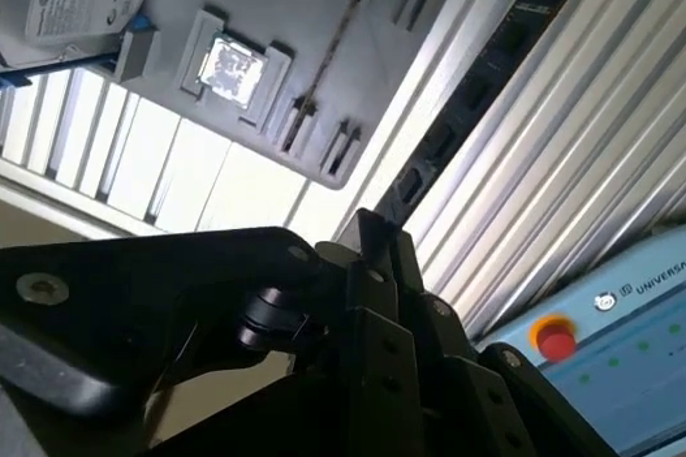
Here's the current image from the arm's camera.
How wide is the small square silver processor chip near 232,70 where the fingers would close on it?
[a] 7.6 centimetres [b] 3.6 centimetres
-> b
